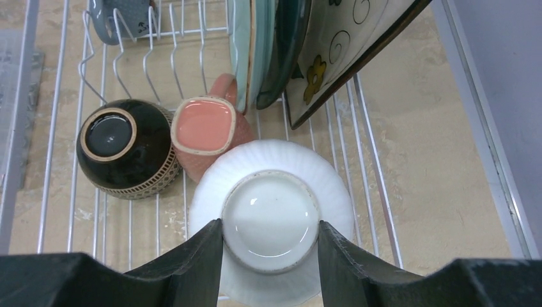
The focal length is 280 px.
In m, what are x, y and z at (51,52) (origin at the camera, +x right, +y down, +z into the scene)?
(-0.314, -0.147, 0.383)

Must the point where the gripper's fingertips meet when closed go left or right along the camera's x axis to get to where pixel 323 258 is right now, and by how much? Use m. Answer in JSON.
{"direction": "right", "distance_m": 0.022}

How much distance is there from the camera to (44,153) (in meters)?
0.349

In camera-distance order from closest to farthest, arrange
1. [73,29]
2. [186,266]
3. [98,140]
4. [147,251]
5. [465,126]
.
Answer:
[186,266]
[98,140]
[147,251]
[465,126]
[73,29]

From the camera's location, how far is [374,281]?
0.201 feet

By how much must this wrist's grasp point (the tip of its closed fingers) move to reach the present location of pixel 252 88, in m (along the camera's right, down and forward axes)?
(-0.016, -0.091, 0.077)

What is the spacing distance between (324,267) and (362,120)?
26.8 cm

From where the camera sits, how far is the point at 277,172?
0.149 meters

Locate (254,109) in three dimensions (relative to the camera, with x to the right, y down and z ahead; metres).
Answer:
(-0.028, -0.061, 0.358)

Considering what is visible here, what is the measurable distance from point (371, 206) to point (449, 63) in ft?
0.788

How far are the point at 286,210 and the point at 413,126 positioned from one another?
0.905 feet

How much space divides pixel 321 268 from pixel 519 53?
0.399 m

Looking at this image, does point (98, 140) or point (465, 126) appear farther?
point (465, 126)

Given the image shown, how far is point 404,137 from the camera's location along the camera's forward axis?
1.135 feet

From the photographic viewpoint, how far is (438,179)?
0.332 metres

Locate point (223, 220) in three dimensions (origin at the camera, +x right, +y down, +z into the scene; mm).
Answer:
(-27, 32, 141)

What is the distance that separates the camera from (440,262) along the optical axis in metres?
0.309

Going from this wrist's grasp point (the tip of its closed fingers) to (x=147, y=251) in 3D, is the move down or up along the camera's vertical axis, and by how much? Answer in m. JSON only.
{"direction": "down", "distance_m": 0.072}

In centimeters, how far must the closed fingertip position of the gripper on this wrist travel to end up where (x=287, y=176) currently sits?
2.7

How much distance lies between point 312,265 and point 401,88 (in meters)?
0.302

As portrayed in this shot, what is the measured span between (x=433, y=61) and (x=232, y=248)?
0.375 metres

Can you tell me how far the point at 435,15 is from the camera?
0.408 metres

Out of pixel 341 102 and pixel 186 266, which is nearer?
pixel 186 266

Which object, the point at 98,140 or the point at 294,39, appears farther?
the point at 98,140

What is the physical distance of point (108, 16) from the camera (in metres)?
0.303

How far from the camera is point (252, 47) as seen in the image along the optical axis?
0.641 feet

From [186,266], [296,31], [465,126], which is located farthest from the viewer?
[465,126]
